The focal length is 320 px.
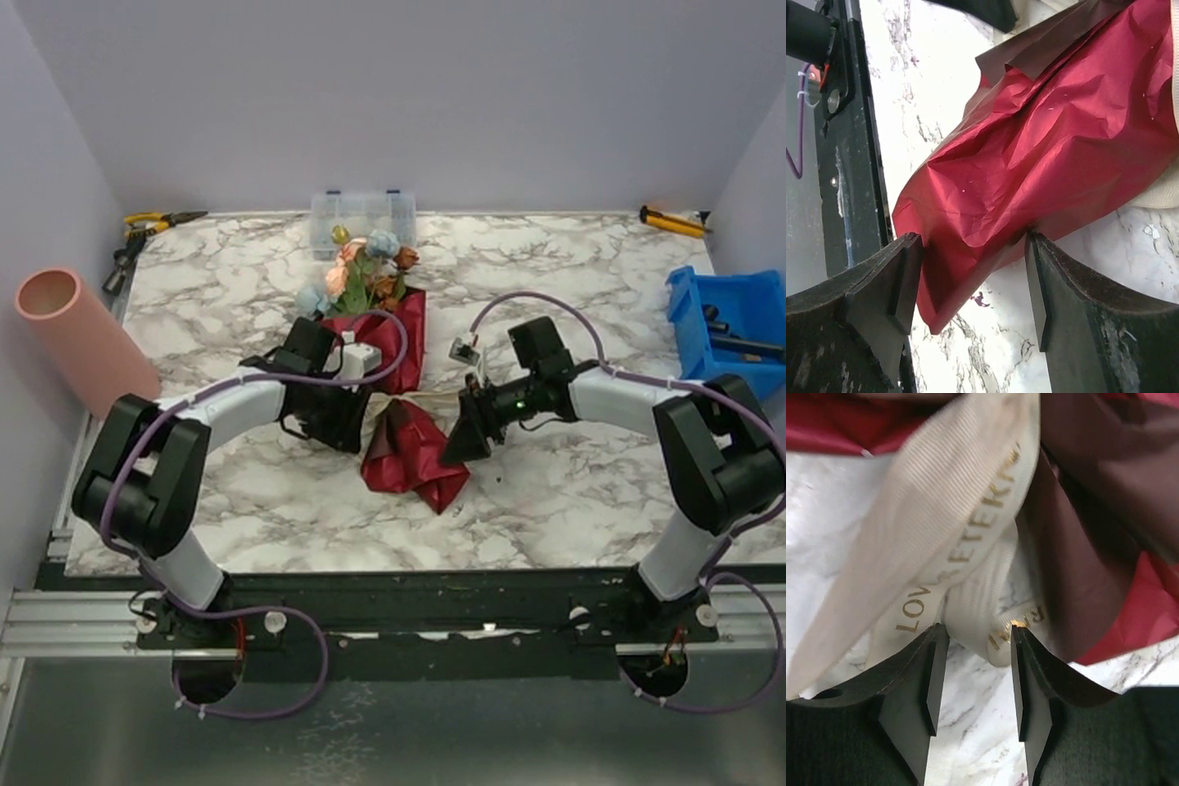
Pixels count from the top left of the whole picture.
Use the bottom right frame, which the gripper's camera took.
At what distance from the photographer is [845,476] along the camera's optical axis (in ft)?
0.391

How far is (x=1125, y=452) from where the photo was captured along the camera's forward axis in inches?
3.55

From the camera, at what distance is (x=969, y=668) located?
0.167 m

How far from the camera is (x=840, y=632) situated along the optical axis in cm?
12.2

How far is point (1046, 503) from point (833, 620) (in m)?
0.091

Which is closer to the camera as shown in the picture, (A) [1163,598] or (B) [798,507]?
(B) [798,507]

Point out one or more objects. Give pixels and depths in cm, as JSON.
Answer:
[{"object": "beige ribbon", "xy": [948, 515], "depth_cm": 9.6}]

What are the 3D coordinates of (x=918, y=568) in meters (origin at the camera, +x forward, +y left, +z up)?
(0.105, 0.021, 0.007)

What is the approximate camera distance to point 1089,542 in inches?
4.65

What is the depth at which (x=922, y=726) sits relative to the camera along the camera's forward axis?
10.0cm

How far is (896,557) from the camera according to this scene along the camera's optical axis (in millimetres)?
105

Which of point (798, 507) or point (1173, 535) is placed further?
point (798, 507)

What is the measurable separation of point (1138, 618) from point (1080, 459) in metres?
0.082

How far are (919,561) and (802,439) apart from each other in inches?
2.23

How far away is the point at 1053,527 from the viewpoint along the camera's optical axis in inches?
4.64

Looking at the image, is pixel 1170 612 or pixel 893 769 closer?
pixel 893 769

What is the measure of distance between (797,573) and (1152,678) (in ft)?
0.717

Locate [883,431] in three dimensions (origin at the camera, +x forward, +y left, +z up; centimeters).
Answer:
(11.4, 3.5, 5.5)
